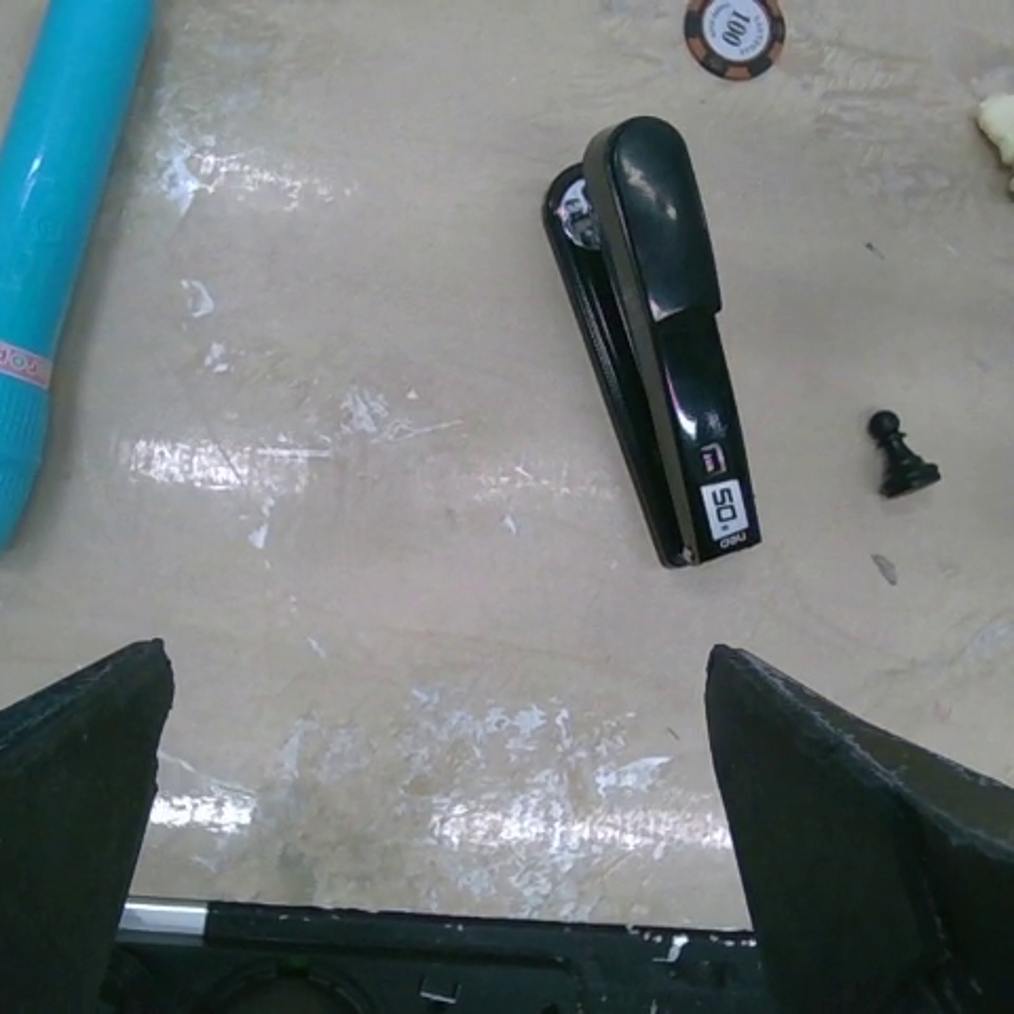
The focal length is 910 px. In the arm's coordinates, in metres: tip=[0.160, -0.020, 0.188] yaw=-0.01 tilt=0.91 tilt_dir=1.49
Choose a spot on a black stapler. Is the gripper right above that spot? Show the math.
Black stapler: at (660, 341)
Where the gripper would land: (413, 612)
Offset right in the image ≈ 0.074 m
Offset up in the image ≈ 0.088 m
Image right, in the arm's axes = (cos(yaw), sin(yaw)) = (cos(-0.01), sin(-0.01)) = (1.000, -0.010)
Image up, in the arm's axes = (-sin(yaw), cos(yaw)) = (0.010, 1.000)
Move = offset right × image right + offset up × image up = 0.074 × (1.000, -0.010) + 0.088 × (0.010, 1.000) = (0.075, 0.087) m
Target = tip + move = (0.160, -0.020) + (0.075, 0.087) = (0.235, 0.067) m
Distance to move = √(0.075² + 0.087²) = 0.115 m
Lined up (within 0.02 m)? 0.115 ≥ 0.02, so no
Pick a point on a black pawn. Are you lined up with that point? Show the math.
Black pawn: at (903, 453)
Where the gripper would land: (413, 612)
Offset right in the image ≈ 0.181 m
Offset up in the image ≈ 0.061 m
Image right, in the arm's axes = (cos(yaw), sin(yaw)) = (cos(-0.01), sin(-0.01)) = (1.000, -0.010)
Image up, in the arm's axes = (-sin(yaw), cos(yaw)) = (0.010, 1.000)
Move = offset right × image right + offset up × image up = 0.181 × (1.000, -0.010) + 0.061 × (0.010, 1.000) = (0.182, 0.059) m
Target = tip + move = (0.160, -0.020) + (0.182, 0.059) = (0.342, 0.039) m
Distance to move = √(0.182² + 0.059²) = 0.191 m
Lined up (within 0.02 m)? 0.191 ≥ 0.02, so no
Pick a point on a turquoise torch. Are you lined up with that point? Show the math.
Turquoise torch: at (9, 277)
Where the gripper would land: (413, 612)
Offset right in the image ≈ -0.129 m
Offset up in the image ≈ 0.105 m
Image right, in the arm's axes = (cos(yaw), sin(yaw)) = (cos(-0.01), sin(-0.01)) = (1.000, -0.010)
Image up, in the arm's axes = (-sin(yaw), cos(yaw)) = (0.010, 1.000)
Move = offset right × image right + offset up × image up = -0.129 × (1.000, -0.010) + 0.105 × (0.010, 1.000) = (-0.128, 0.106) m
Target = tip + move = (0.160, -0.020) + (-0.128, 0.106) = (0.032, 0.086) m
Distance to move = √((-0.128)² + 0.106²) = 0.166 m
Lined up (within 0.02 m)? 0.166 ≥ 0.02, so no
